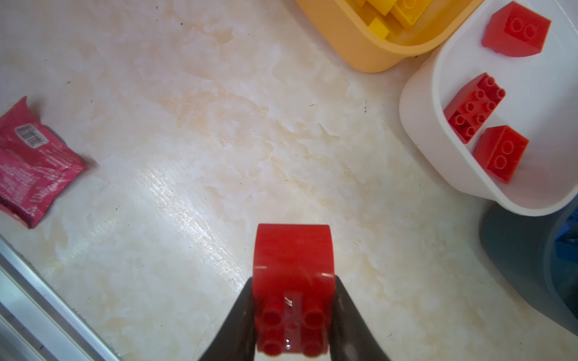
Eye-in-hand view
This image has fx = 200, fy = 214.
Please verify whether the lens is less than 20 cm from the red brick @ (x=292, y=250). True or false? true
Please verify whether the lens is less than 30 cm from the spot at (x=445, y=91). True or false? true
Please verify whether the lens is less than 30 cm from the white tub @ (x=418, y=131). True or false? true
Please verify whether the lens is less than 32 cm from the spot at (x=245, y=50). True or false? true
Please verify whether the lens is less than 10 cm from the spot at (x=106, y=94). True or false? false
